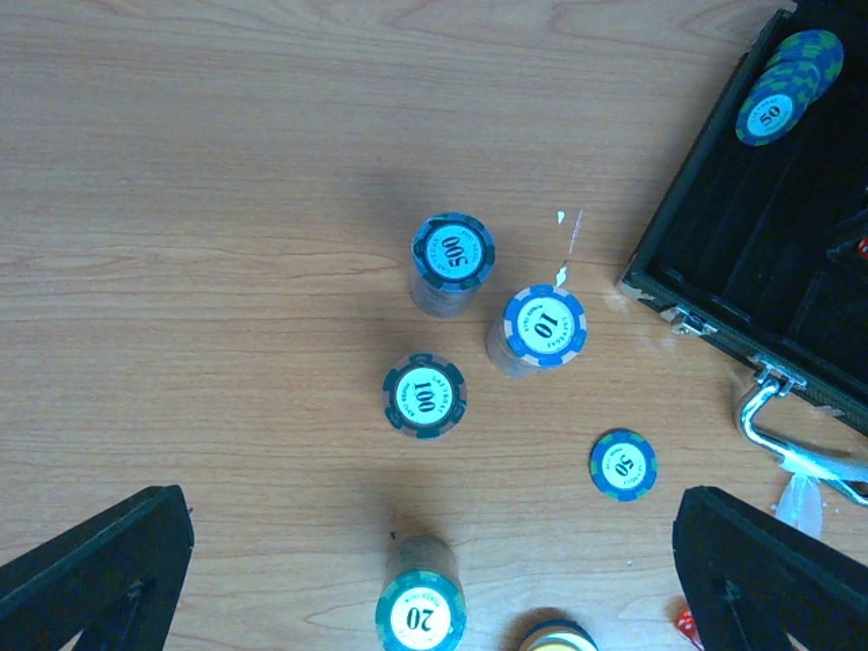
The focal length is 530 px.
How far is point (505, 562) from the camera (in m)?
0.299
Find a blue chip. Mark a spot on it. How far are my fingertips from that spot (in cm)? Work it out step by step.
Where the fingertips would meet: at (432, 519), depth ~ 9.5 cm
Blue chip: at (621, 464), depth ~ 30.8 cm
Forward = object depth - fingertip depth = 30.8 - 9.5 = 21.3 cm
Right of the fingertips ~ 11.2 cm
Down from the fingertips ~ 4.5 cm
Total distance = sqrt(forward**2 + right**2 + down**2) = sqrt(21.3**2 + 11.2**2 + 4.5**2) = 24.5 cm
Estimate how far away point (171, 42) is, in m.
0.341
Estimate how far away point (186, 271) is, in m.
0.317
